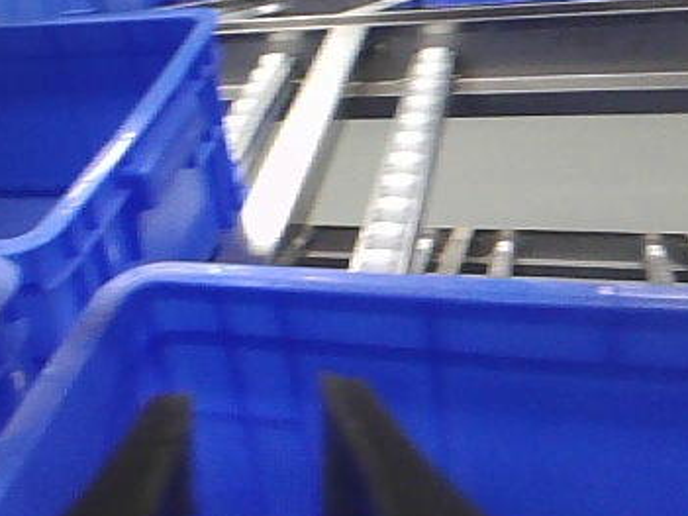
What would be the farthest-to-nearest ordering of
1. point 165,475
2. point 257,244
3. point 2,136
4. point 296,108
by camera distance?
point 296,108, point 2,136, point 257,244, point 165,475

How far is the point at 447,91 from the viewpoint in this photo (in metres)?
0.907

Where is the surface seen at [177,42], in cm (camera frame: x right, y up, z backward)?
(-12.3, 16.0, -69.5)

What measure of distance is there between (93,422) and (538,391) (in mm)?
179

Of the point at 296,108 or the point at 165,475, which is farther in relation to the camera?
the point at 296,108

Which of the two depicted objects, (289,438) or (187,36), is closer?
(289,438)

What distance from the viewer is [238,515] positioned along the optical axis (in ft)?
1.602

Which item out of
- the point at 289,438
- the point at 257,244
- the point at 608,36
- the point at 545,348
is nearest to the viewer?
the point at 545,348

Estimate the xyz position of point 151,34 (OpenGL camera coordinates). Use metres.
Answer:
(-0.142, 0.166, -0.696)

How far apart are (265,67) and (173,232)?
15.86 inches

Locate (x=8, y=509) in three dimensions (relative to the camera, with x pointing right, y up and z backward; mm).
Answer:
(-114, -85, -323)

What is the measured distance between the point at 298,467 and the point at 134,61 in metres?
0.379

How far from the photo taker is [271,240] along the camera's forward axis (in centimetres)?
67.6

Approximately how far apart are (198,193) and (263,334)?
0.253 m

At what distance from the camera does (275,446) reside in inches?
17.95

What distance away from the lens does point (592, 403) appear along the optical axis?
0.400 metres

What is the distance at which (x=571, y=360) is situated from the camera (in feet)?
1.280

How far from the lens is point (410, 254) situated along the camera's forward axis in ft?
2.173

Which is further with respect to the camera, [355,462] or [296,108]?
[296,108]

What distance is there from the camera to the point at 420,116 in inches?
33.34

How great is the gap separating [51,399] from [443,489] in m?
0.294

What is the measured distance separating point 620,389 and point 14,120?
0.553 m

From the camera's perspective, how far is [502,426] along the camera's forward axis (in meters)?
0.418
